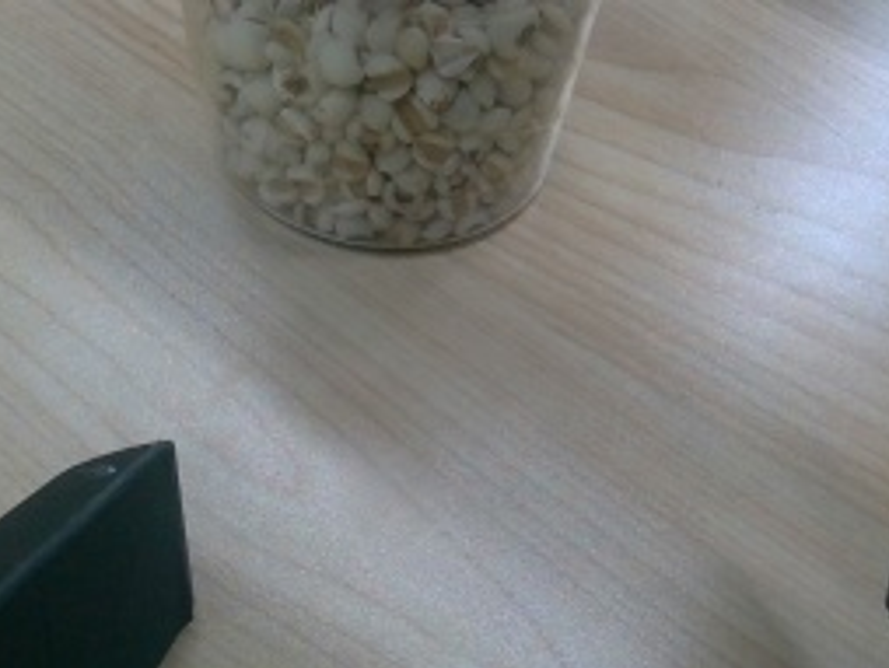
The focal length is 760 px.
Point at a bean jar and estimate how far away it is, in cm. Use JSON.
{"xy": [390, 120], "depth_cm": 11.2}
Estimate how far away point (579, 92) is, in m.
0.165
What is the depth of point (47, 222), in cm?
12.9
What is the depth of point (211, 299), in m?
0.126
